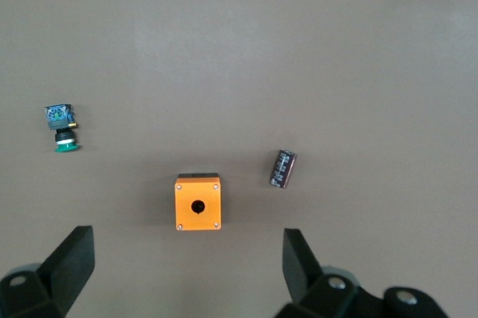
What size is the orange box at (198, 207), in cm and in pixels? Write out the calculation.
Actual span: about 9.0 cm
Endpoints: (198, 174), (198, 229)
Span in the image = 229 - 174 = 55 px
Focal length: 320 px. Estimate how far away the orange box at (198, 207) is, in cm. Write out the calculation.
Depth = focal length * actual span / span in the image = 320 * 9.0 / 55 = 52.4 cm
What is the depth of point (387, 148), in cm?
57.8
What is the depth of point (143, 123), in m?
0.564
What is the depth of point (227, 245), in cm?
58.7
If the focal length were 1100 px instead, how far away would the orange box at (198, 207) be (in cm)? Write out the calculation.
Depth = focal length * actual span / span in the image = 1100 * 9.0 / 55 = 180.0 cm
